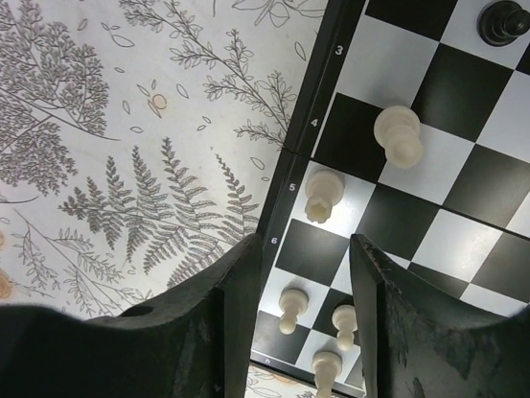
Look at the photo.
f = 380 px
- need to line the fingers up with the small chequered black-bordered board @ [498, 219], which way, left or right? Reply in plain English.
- Right, I think.
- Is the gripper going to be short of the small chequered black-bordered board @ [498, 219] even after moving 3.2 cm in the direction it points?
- no
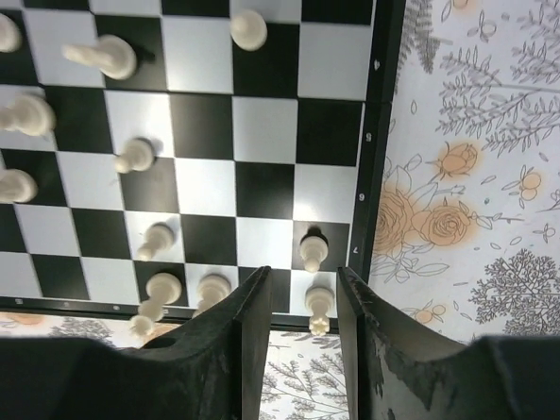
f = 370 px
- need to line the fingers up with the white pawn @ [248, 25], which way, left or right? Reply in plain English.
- Left, I think.
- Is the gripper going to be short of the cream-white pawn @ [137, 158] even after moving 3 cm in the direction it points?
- yes
